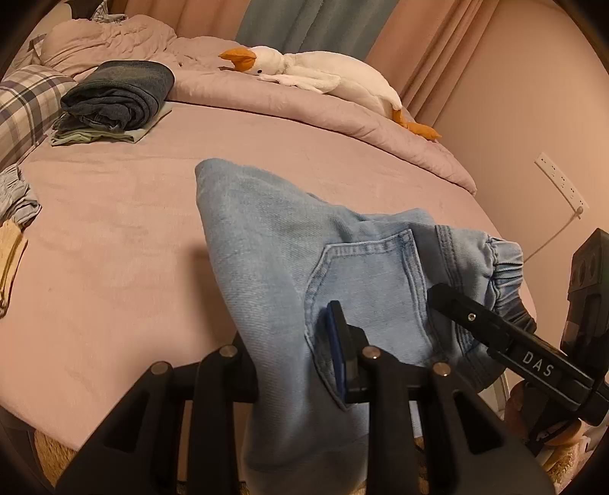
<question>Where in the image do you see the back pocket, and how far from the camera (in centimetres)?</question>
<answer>365,289, 13 cm</answer>
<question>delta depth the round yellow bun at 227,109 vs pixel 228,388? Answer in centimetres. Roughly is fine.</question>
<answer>I can't answer that: there isn't a round yellow bun in the photo.</answer>
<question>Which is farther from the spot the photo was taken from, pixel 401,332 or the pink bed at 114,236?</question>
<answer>The pink bed at 114,236.</answer>
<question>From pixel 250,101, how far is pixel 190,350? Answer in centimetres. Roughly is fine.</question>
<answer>Approx. 55 cm.</answer>
